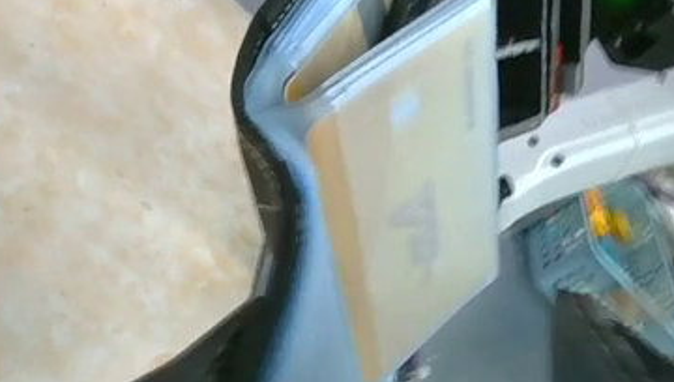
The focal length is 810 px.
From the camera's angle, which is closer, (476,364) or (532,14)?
(532,14)

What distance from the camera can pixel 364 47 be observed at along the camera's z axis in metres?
0.190

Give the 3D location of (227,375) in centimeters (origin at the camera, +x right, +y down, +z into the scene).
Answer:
(-1.5, 2.5, 11.1)

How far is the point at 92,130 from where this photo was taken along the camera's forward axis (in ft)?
1.634

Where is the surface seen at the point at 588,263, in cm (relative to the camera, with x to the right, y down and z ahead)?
(26.4, 7.6, 82.3)

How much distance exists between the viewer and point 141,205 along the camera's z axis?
493 mm

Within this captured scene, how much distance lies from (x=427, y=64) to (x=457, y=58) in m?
0.011

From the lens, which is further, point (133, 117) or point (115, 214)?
point (133, 117)

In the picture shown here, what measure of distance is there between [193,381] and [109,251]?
1.203 ft

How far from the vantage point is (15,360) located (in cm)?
37.8

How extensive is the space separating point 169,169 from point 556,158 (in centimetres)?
24.6

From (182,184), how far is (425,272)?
1.167 ft

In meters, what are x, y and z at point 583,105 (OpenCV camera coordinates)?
(0.159, -0.055, 0.508)

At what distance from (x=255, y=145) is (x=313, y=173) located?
0.046ft

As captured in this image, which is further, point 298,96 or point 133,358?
point 133,358

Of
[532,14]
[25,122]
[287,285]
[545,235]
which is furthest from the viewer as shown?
[545,235]

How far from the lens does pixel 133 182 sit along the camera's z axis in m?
0.501

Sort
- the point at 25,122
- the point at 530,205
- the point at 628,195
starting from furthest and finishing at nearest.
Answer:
the point at 628,195
the point at 530,205
the point at 25,122

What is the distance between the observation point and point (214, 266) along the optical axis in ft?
1.674

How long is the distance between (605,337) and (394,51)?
7.3 centimetres

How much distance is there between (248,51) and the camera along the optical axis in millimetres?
159

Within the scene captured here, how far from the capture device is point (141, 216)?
0.488m

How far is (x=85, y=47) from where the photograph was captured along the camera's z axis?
1.757 ft
